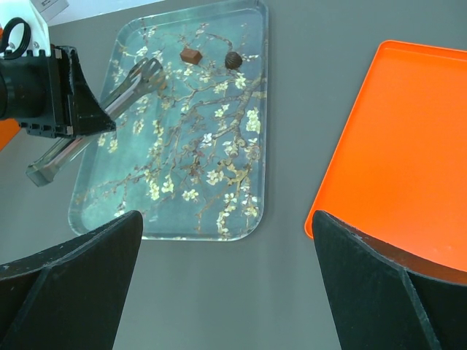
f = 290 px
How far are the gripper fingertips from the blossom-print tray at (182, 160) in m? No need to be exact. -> Around 0.31 m.
